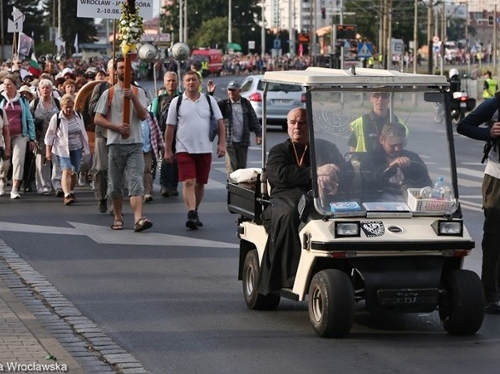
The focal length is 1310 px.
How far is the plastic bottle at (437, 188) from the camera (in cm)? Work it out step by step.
Endpoints: (442, 177), (436, 199)
Physical size: about 15.1 cm
Size in the image = sqrt((442 - 436)^2 + (199 - 177)^2) = 23 px
Depth = focal length * physical size / size in the image = 1310 * 15.1 / 23 = 860.0 cm
